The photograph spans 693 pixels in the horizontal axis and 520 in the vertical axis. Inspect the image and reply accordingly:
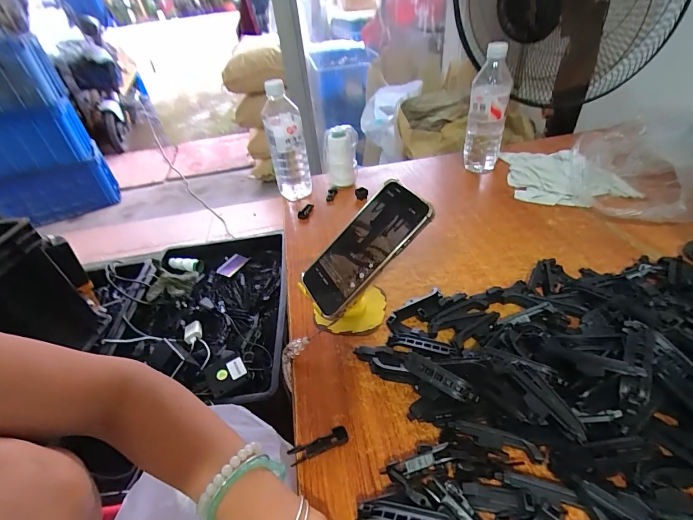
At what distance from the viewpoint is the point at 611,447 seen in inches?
10.53

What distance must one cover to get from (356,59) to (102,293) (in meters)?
1.77

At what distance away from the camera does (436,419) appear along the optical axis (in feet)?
1.06

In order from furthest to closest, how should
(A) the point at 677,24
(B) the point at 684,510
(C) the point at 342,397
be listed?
(A) the point at 677,24
(C) the point at 342,397
(B) the point at 684,510

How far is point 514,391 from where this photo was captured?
302mm

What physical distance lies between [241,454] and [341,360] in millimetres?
147

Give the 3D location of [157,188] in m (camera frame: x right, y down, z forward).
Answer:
(-1.309, -0.495, 2.368)

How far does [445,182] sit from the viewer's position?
68.4 cm

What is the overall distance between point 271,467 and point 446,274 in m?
0.32

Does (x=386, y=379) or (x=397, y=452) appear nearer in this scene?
(x=397, y=452)

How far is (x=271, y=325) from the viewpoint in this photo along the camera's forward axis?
876mm

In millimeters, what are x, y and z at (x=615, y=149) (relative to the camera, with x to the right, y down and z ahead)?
(557, -229, 708)

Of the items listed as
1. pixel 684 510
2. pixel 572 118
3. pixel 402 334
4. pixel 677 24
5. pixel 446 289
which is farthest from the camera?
pixel 572 118

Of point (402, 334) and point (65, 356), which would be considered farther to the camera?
point (402, 334)

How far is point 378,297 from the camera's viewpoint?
1.487ft

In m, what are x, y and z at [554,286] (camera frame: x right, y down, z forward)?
(0.267, 0.034, 0.438)

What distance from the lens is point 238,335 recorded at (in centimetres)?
86.4

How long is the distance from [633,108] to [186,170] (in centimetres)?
257.2

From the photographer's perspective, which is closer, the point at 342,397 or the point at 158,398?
the point at 158,398

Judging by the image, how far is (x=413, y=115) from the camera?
39.63 inches

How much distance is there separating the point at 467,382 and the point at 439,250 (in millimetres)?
246

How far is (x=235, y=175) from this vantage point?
7.651ft

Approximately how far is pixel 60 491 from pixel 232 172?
2379 mm
